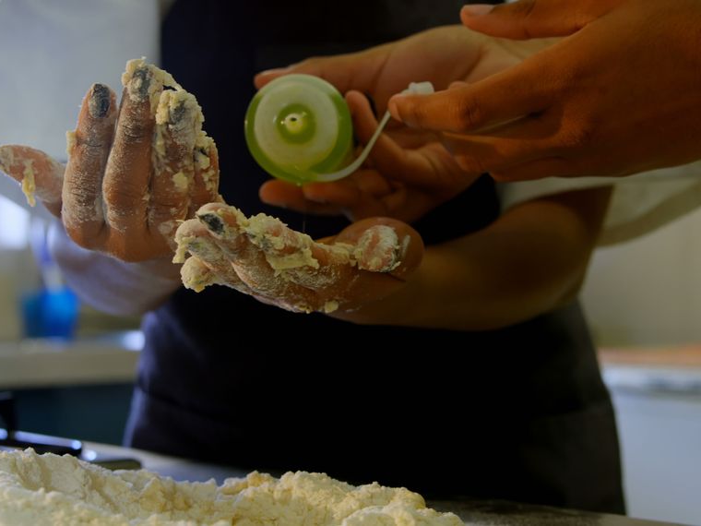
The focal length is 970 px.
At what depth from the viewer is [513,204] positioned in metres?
1.01

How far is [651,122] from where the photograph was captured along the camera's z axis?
643 mm

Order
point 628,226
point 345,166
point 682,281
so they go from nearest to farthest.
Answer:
point 345,166 < point 628,226 < point 682,281

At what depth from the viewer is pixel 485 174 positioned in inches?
39.6

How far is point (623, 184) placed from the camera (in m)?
1.04

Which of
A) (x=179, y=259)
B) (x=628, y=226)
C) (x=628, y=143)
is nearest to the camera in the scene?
(x=179, y=259)

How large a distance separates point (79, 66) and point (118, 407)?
1171 millimetres

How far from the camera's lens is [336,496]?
1.89 feet

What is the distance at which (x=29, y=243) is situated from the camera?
2330 millimetres

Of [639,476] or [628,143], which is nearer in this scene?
[628,143]

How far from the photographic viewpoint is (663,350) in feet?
7.09

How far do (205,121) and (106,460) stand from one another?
35 cm

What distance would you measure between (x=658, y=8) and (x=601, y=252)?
220 cm

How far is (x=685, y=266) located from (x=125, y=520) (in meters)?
2.26

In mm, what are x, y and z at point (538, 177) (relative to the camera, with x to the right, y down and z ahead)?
(145, -66, 754)

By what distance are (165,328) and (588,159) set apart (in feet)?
1.66

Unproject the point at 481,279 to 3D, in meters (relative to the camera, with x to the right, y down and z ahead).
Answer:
(0.12, 0.01, 0.87)

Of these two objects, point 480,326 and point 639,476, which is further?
point 639,476

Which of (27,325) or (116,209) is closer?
(116,209)

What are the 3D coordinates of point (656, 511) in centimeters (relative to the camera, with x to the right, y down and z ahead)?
(59, 48, 190)

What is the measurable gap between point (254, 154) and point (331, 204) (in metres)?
0.11

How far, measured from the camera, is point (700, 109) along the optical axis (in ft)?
2.07

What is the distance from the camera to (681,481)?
1861mm
